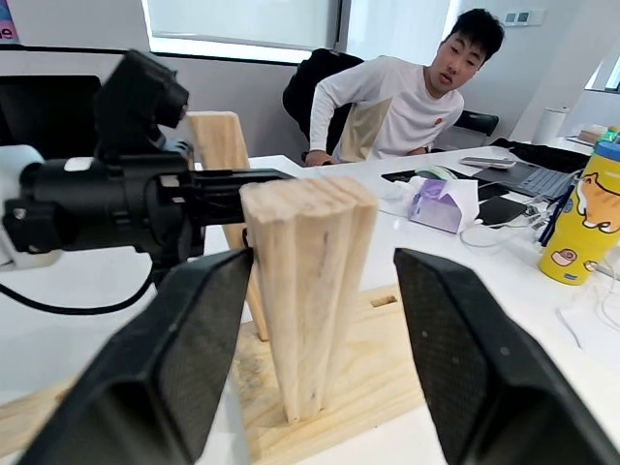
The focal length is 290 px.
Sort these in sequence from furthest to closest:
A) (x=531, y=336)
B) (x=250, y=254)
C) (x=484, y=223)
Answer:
(x=484, y=223)
(x=250, y=254)
(x=531, y=336)

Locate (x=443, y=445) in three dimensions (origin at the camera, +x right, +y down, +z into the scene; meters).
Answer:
(0.031, 0.048, 0.071)

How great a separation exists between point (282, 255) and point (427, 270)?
0.050 metres

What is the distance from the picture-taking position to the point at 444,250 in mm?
525

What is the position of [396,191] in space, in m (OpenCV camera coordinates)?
(0.197, -0.134, 0.708)

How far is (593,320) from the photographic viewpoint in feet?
1.314

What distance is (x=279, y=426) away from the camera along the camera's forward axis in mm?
227

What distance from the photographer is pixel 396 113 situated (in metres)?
1.017

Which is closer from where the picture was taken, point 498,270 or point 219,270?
point 219,270

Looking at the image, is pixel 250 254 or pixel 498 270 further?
pixel 498 270

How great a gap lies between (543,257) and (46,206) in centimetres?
62.6

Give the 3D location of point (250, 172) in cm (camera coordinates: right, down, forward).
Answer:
(-4.3, -5.0, 19.8)

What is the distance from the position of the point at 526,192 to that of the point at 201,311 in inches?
37.66

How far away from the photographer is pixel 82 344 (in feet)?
0.990

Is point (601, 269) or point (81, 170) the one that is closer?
point (81, 170)

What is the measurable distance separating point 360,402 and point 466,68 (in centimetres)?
107.2

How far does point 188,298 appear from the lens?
0.065 metres

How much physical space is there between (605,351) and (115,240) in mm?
523

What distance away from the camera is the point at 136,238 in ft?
0.566

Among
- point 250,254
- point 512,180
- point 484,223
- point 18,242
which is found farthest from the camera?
point 512,180

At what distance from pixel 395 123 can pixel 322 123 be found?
0.846 ft

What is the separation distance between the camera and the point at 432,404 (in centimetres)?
7.5

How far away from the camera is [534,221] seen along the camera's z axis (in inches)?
25.67
